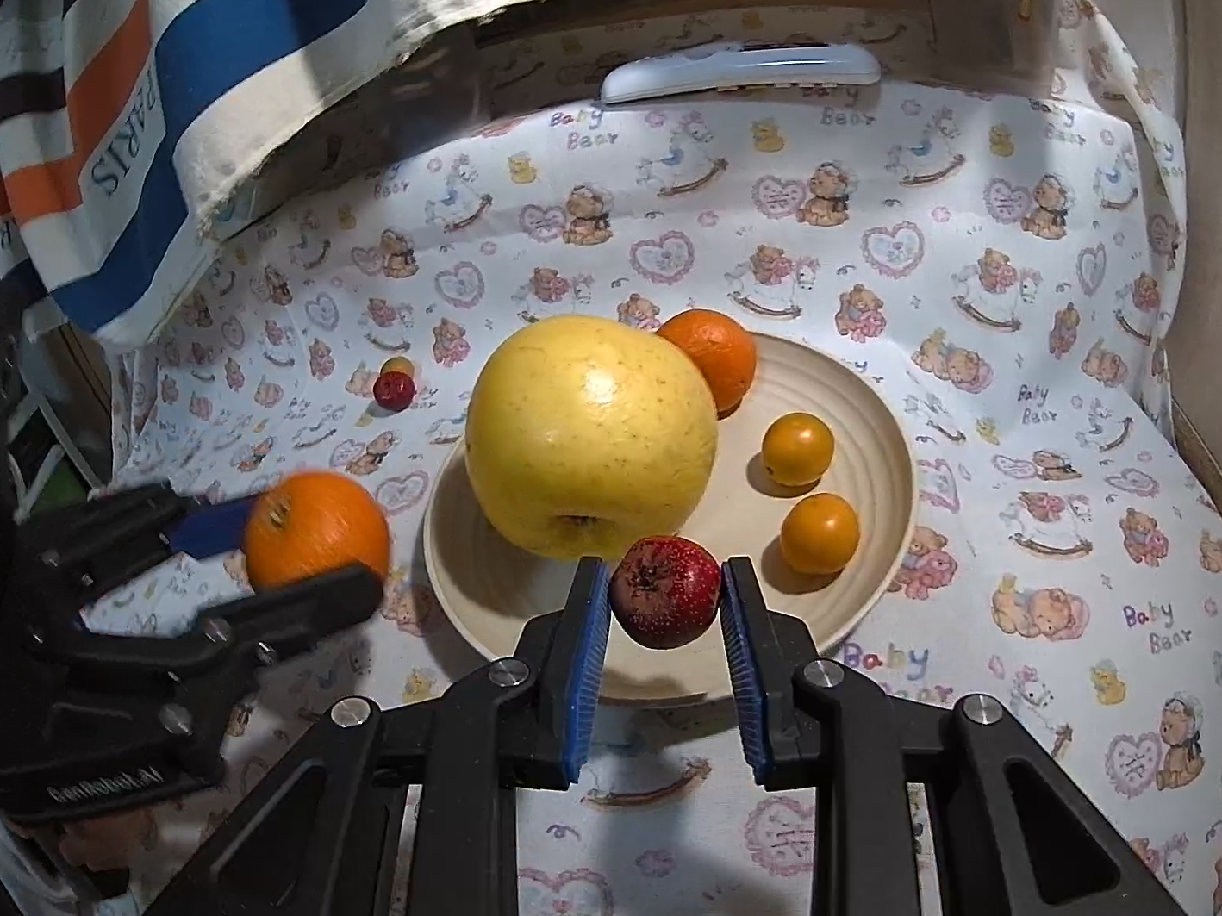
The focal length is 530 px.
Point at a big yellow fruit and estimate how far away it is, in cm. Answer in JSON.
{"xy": [590, 436], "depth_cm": 14.5}
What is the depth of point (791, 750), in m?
0.067
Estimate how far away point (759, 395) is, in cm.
25.3
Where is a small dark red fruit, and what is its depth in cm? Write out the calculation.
Position in the image: (665, 586)
Edge pixels: (657, 650), (670, 536)
Apparent size = √((670 − 657)² + (650 − 536)²) = 115 px
Real size ≈ 2.6 cm
Depth = focal length × real size / apparent size = 530 × 2.6 / 115 = 12.0 cm
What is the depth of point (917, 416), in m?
0.235
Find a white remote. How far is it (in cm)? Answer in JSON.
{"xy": [738, 71], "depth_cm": 20.6}
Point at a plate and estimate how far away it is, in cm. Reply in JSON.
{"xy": [888, 458], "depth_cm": 19.8}
